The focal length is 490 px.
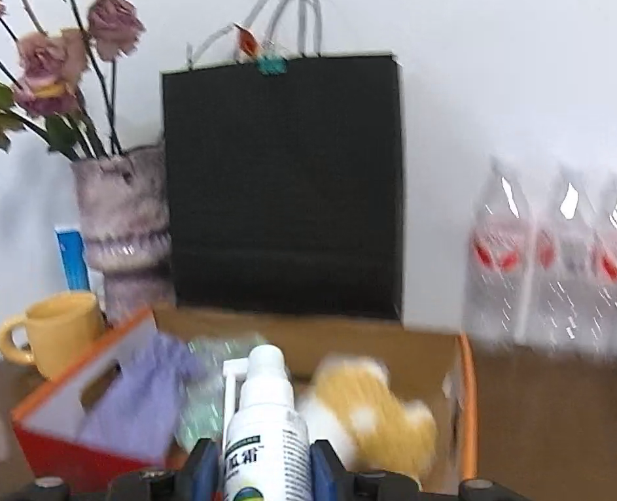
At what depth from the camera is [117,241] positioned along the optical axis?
562 millimetres

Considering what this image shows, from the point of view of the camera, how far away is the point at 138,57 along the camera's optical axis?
0.608 metres

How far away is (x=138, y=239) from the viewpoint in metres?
0.571

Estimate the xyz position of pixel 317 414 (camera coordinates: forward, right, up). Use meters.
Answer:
(0.314, 0.007, -0.110)

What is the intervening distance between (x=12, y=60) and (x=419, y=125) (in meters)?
0.658

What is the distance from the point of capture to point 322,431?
0.304 metres

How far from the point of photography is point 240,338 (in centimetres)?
46.8

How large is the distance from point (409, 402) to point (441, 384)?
0.037 metres

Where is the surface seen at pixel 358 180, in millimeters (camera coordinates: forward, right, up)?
(459, 48, 67)

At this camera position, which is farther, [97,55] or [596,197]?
[596,197]

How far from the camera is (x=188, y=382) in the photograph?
16.00 inches

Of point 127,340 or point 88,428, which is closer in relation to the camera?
point 88,428

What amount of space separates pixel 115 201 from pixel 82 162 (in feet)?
0.216

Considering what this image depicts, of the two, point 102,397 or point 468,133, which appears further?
point 468,133

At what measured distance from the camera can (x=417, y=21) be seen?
50.4 centimetres

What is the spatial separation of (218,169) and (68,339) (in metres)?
0.250

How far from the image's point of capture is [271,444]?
0.125 metres

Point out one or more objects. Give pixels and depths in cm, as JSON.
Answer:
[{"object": "yellow-white plush toy", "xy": [369, 414], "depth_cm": 31.1}, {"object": "white spray bottle", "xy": [267, 492], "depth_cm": 11.0}]
